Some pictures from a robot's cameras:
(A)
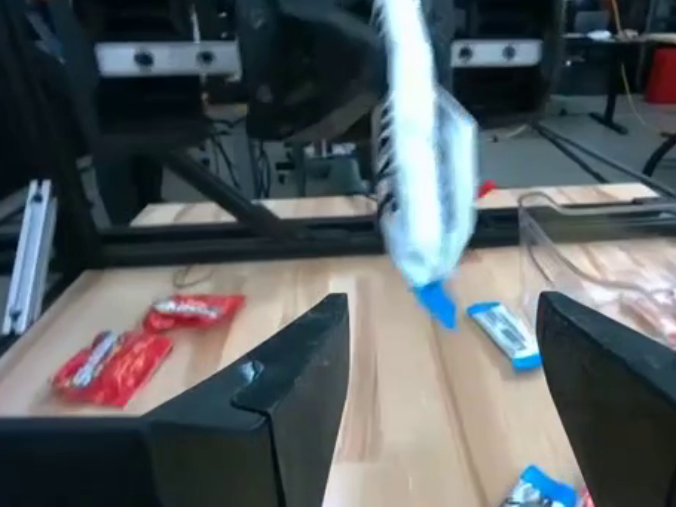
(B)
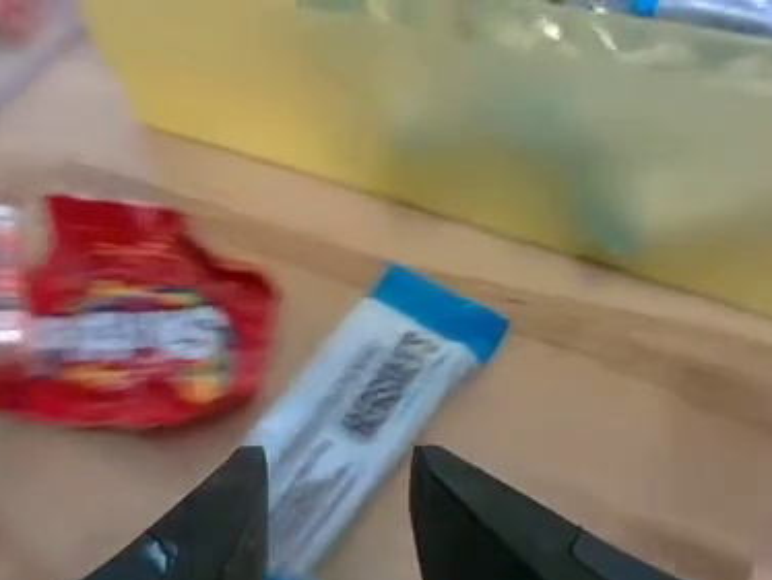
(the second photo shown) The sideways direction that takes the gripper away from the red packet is right.
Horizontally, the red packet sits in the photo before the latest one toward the left.
